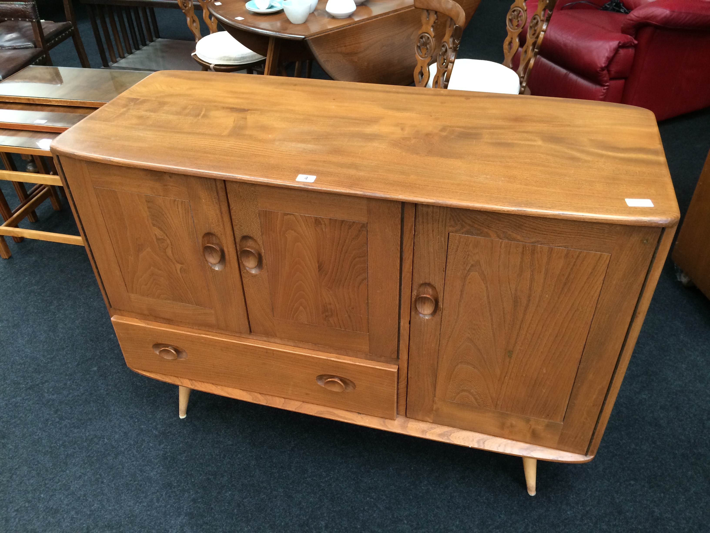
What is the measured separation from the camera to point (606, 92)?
2.55m

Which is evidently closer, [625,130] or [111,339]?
[625,130]

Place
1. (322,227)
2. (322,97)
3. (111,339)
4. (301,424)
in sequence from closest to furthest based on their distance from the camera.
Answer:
(322,227) → (322,97) → (301,424) → (111,339)

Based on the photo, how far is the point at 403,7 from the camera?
2.26 metres

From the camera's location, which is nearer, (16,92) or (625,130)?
(625,130)

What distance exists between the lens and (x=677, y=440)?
1.41 metres

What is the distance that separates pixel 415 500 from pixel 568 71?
2.28 metres

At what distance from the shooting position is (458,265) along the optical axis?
966mm

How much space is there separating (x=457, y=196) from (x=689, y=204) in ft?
5.49

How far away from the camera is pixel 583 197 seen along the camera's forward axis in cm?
87

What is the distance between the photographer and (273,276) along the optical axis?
1.11 meters

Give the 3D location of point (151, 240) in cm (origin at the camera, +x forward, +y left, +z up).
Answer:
(115, 43, 5)

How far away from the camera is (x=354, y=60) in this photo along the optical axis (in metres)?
2.17

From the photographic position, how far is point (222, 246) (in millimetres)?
1104

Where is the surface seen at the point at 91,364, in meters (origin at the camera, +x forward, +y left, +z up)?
(1.67, 0.82, -0.30)

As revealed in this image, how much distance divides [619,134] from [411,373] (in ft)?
2.07

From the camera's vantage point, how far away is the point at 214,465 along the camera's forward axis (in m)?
1.39

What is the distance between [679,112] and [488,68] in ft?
4.54

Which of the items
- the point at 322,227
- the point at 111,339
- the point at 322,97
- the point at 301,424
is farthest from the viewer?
the point at 111,339

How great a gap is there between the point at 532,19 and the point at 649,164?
3.54 ft

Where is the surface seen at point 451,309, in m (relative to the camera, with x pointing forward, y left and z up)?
(1.02, -0.18, -0.08)

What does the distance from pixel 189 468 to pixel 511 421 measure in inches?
32.3
